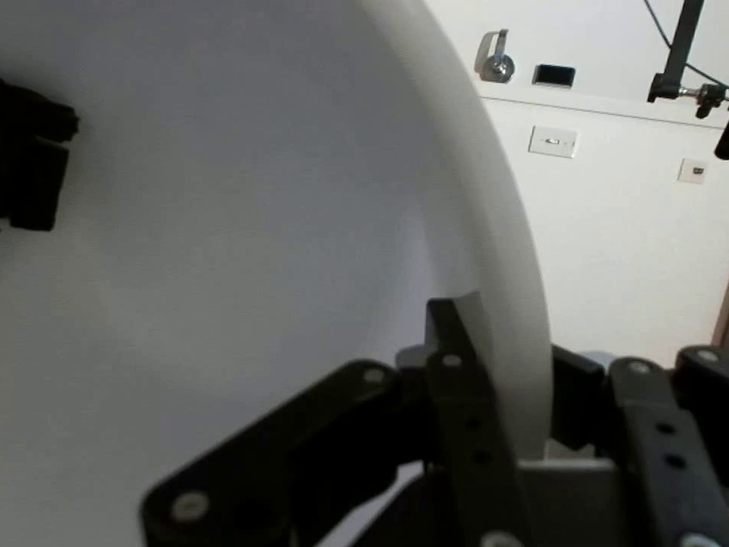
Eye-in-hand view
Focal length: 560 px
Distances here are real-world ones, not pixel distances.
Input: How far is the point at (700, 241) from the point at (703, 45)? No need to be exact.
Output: roughly 0.5m
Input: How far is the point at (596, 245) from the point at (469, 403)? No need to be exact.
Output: roughly 1.6m
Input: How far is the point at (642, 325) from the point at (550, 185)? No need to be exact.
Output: roughly 0.5m
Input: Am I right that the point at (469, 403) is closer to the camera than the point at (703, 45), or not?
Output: yes
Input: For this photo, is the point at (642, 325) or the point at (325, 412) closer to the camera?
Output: the point at (325, 412)
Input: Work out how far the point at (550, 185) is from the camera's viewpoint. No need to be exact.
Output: roughly 1.6m
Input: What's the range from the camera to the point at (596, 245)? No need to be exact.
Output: roughly 1.5m
